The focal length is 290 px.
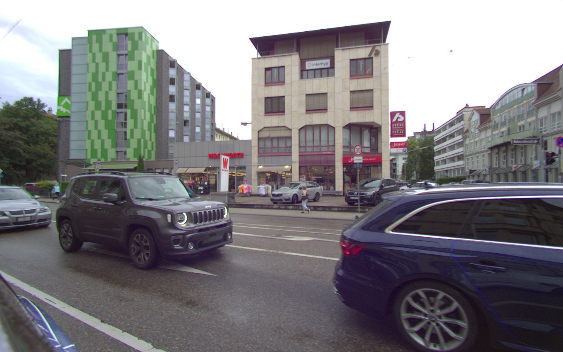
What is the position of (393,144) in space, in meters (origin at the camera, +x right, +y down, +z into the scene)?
(10.83, -2.76, 27.17)

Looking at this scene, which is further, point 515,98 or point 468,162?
point 468,162

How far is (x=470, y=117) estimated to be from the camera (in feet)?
194

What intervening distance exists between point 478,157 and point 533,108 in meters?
19.2

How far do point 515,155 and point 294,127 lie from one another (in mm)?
36075

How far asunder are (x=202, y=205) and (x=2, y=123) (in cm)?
6834

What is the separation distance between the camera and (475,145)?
57173 millimetres

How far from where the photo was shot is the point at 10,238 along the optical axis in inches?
330

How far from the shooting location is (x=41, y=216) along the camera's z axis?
930cm

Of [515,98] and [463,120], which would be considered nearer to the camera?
[515,98]

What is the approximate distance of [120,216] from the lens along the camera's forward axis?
5.28 meters

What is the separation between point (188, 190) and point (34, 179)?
69.7 metres

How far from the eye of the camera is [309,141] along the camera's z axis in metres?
29.3

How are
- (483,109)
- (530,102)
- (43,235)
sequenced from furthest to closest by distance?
(483,109), (530,102), (43,235)

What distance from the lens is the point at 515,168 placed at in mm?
40813

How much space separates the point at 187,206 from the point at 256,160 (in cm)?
2496

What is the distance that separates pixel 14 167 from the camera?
6341cm

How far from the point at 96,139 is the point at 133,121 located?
5815 mm

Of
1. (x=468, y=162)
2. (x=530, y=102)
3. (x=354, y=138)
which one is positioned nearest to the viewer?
(x=354, y=138)

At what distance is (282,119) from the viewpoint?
29.6 m

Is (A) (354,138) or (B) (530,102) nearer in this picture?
(A) (354,138)

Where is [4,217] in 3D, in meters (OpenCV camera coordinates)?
(-7.93, 1.21, 8.51)

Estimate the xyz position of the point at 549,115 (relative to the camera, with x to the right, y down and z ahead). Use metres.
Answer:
(33.35, -7.15, 35.87)
